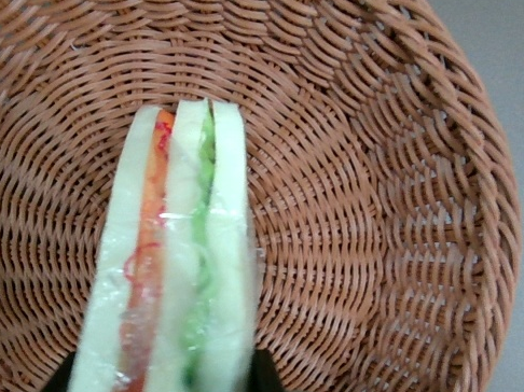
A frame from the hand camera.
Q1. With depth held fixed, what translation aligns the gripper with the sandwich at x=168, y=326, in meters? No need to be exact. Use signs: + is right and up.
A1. [-0.01, +0.03]

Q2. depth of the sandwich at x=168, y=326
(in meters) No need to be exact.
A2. 0.13

